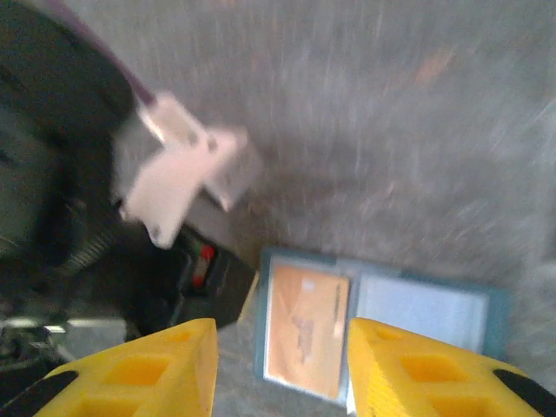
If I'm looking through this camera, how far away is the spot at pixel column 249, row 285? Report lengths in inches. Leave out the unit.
8.8
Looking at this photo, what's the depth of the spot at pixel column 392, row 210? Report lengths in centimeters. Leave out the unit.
21.3
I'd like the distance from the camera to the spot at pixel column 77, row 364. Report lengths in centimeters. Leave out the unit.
6.6
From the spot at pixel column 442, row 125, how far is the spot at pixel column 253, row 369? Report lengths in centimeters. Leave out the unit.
22.7
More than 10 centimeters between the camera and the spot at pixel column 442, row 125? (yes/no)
yes
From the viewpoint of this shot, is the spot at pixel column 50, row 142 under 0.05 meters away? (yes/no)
no
